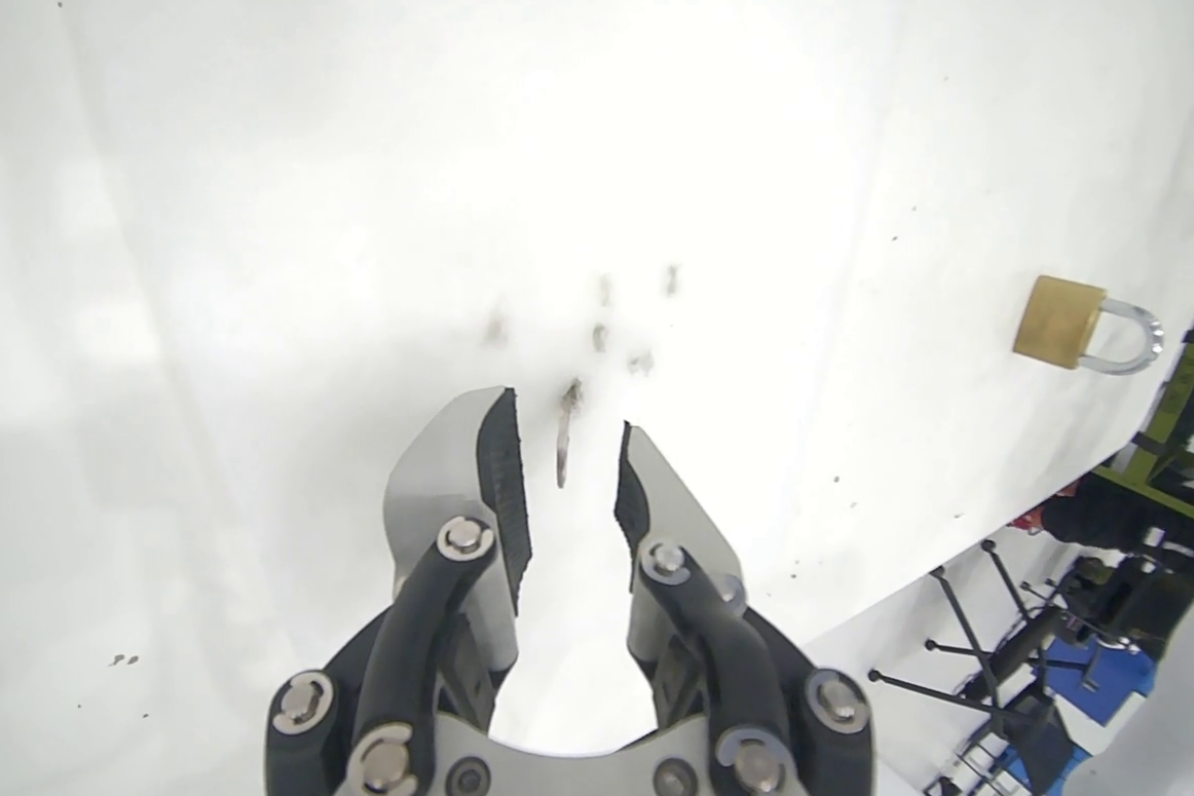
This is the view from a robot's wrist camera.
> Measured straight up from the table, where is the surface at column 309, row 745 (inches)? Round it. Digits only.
3
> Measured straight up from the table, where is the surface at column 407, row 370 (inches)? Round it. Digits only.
0
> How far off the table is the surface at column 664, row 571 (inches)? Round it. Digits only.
3
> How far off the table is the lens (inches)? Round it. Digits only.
5
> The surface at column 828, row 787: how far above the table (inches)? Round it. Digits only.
5
